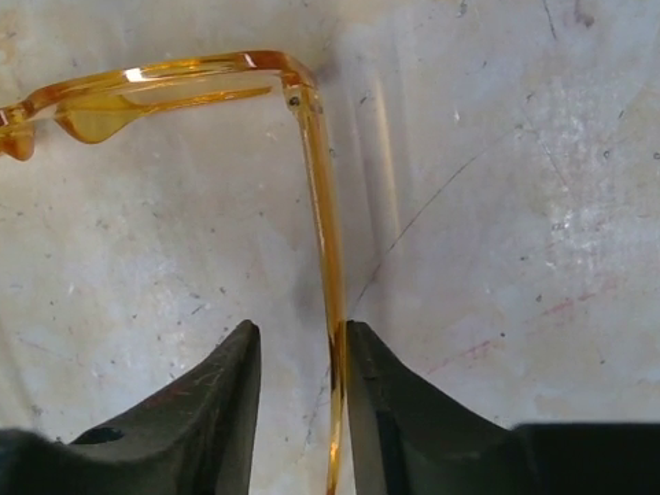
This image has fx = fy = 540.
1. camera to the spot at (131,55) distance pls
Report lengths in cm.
15.5
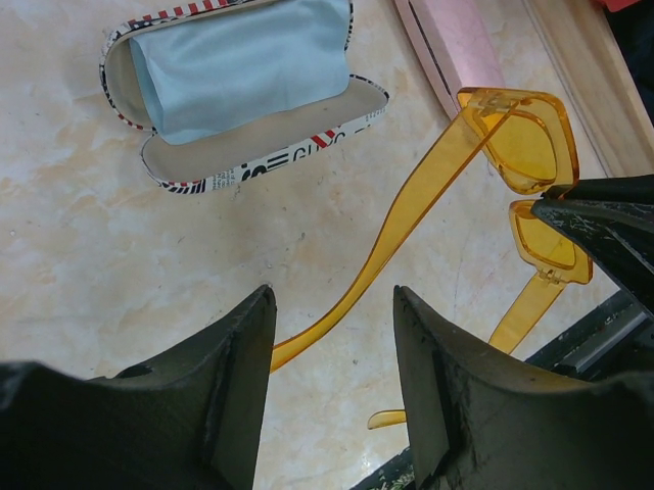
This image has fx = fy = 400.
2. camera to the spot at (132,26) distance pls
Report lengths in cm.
18.8
